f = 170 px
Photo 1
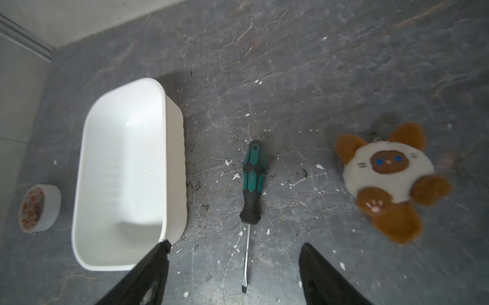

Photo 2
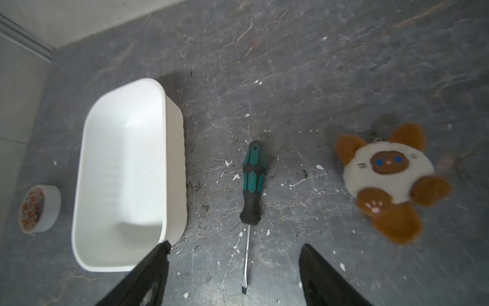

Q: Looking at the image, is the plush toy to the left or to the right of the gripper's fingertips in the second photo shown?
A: Right
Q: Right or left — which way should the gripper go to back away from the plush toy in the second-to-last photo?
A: Left
